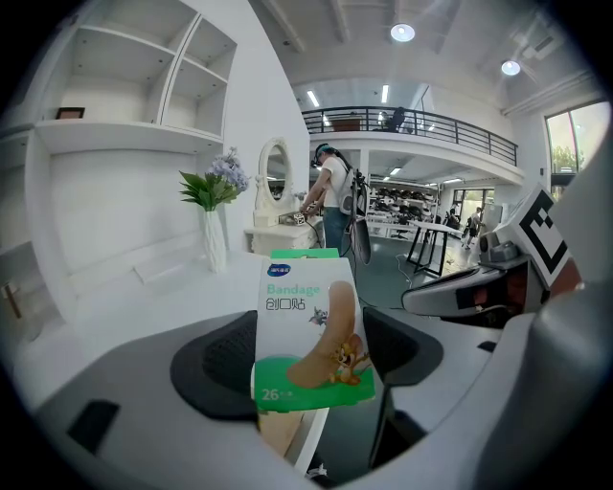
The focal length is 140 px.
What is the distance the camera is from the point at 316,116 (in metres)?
3.570

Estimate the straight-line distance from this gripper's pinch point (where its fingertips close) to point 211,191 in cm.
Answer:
44.5

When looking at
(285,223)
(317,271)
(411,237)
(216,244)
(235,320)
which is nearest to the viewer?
(235,320)

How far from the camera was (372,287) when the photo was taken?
5.519 ft

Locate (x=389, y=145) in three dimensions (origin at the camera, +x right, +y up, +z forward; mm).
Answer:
(2168, 2564, 3131)

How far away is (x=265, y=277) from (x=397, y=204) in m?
4.509

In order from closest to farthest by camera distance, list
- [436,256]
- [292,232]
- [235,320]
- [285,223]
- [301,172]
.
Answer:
[235,320] < [292,232] < [285,223] < [301,172] < [436,256]

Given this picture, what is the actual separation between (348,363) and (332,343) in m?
0.016

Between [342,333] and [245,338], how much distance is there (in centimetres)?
5.7

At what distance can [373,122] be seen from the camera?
3.221m

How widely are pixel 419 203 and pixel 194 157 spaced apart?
4695 mm

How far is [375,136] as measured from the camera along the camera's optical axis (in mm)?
3119

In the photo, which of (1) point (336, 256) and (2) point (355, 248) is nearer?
(1) point (336, 256)

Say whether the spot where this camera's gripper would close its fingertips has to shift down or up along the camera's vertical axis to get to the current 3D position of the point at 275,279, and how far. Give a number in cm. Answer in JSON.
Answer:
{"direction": "up", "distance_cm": 2.7}

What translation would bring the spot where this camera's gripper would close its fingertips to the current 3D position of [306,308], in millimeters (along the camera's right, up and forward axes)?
(-8, 11, -23)

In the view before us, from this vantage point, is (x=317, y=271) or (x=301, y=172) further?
(x=301, y=172)

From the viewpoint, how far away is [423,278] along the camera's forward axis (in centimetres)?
182.0

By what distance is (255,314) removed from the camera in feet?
0.260

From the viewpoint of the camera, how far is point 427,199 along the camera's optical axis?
3294 millimetres

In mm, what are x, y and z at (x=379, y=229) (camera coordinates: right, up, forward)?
(2146, 392, 4043)

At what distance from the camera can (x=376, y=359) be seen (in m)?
0.066

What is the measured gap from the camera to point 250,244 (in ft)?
3.799

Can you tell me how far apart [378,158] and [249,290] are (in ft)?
16.096

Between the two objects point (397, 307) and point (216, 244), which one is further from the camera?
point (397, 307)

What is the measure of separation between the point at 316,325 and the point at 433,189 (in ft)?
16.403

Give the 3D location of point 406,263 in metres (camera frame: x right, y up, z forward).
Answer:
(1.790, -0.387, 2.315)

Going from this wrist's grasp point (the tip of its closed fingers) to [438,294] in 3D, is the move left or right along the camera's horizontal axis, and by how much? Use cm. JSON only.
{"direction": "right", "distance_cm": 12.2}
